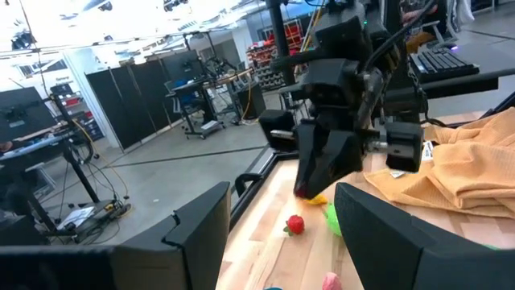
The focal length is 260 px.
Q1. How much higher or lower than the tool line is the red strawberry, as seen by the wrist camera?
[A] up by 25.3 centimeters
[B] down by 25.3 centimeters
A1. [B]

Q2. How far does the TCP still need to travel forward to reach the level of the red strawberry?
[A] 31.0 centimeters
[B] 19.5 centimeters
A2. [A]

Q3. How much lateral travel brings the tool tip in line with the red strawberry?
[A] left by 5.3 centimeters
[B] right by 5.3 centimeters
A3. [B]

